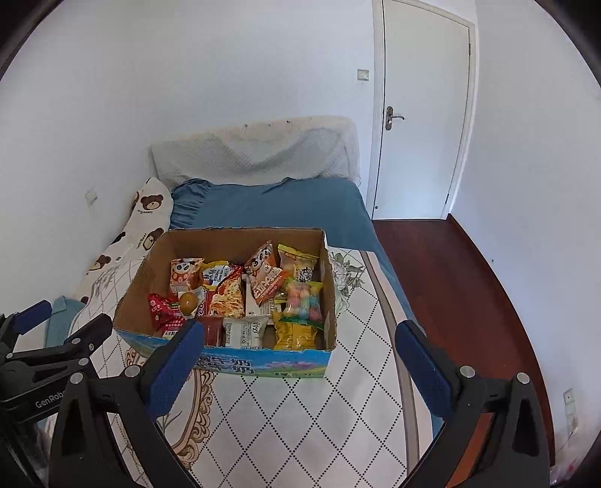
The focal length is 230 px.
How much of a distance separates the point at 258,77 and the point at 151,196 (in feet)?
3.56

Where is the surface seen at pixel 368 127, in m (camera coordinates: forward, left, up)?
(1.486, -0.515, 0.953)

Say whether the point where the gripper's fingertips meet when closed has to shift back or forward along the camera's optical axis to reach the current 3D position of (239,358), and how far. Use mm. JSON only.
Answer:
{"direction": "forward", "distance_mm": 157}

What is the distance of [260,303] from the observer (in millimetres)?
407

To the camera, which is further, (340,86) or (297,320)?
(340,86)

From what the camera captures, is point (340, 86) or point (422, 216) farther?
point (422, 216)

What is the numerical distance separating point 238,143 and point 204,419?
162.5 cm

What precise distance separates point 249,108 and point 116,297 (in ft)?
4.88

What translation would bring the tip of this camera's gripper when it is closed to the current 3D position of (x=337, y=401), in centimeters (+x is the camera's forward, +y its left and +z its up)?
(17.3, -5.7, -18.6)

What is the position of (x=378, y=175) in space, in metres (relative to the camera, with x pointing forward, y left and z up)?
(1.748, -0.650, 0.654)

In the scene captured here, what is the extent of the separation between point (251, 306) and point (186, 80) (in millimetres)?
1719

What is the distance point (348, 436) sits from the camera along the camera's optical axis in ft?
0.85

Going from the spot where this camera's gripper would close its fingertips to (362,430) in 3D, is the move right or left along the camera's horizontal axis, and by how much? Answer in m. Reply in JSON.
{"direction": "right", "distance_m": 0.092}

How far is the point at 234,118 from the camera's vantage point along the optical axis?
4.672 ft

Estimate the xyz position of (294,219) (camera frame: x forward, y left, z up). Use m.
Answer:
(1.259, 0.024, 0.195)

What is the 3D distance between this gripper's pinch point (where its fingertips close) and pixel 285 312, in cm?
25.0

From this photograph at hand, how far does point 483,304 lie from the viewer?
1274mm

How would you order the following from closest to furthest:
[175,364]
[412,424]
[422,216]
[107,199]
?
1. [175,364]
2. [412,424]
3. [107,199]
4. [422,216]

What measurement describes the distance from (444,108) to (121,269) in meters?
2.18

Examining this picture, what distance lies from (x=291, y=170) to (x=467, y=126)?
5.134 feet

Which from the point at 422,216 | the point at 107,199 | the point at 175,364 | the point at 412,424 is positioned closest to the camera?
the point at 175,364

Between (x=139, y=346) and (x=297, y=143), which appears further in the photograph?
(x=297, y=143)

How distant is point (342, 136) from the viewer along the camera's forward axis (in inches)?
57.41

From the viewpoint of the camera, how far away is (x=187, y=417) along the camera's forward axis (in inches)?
11.03

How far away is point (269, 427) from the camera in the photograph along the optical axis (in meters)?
0.28

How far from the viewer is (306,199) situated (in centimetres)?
140.2

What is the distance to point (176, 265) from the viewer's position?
0.43 metres
